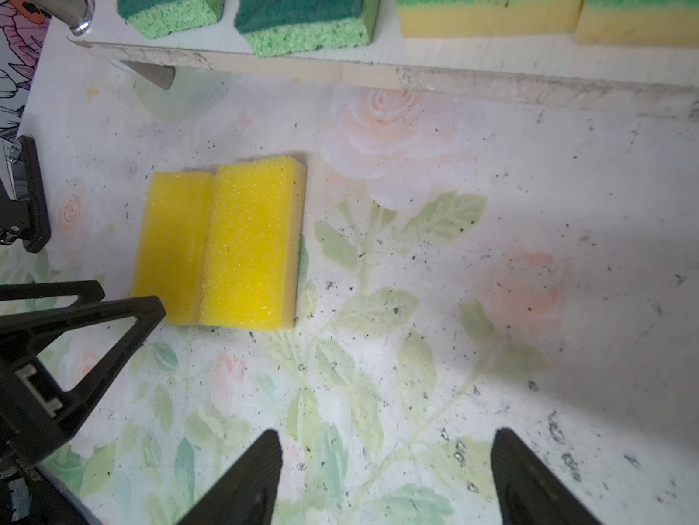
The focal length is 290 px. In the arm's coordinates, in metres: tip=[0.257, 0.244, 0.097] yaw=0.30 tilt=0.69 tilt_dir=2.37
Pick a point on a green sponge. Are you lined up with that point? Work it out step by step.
Green sponge: at (282, 26)
Where the gripper would land if it went straight down: (437, 385)
Error right in the picture ≈ -0.051 m
Error up in the picture ≈ 0.166 m
Picture right, in the arm's axes = (cos(yaw), sin(yaw)) = (cos(0.30), sin(0.30)) = (0.955, 0.296)
Picture up, in the arm's axes = (-sin(yaw), cos(yaw)) = (-0.296, 0.955)
Move = error right · picture right + error up · picture up = -0.051 · (0.955, 0.296) + 0.166 · (-0.296, 0.955) = (-0.098, 0.143) m
Target = tip + move = (0.257, 0.244) + (-0.098, 0.143) = (0.159, 0.387) m
Length of the move = √((-0.098)² + 0.143²) = 0.173 m
Lined up (within 0.02 m)? 0.173 ≥ 0.02, so no
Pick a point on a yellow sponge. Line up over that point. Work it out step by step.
Yellow sponge: at (250, 272)
Where the gripper would land if it went straight down: (437, 385)
Error right in the picture ≈ -0.124 m
Error up in the picture ≈ 0.068 m
Picture right, in the arm's axes = (cos(yaw), sin(yaw)) = (cos(0.30), sin(0.30)) = (0.955, 0.296)
Picture up, in the arm's axes = (-sin(yaw), cos(yaw)) = (-0.296, 0.955)
Move = error right · picture right + error up · picture up = -0.124 · (0.955, 0.296) + 0.068 · (-0.296, 0.955) = (-0.139, 0.028) m
Target = tip + move = (0.257, 0.244) + (-0.139, 0.028) = (0.118, 0.272) m
Length of the move = √((-0.139)² + 0.028²) = 0.142 m
Already lined up (within 0.02 m)? 0.142 ≥ 0.02, so no
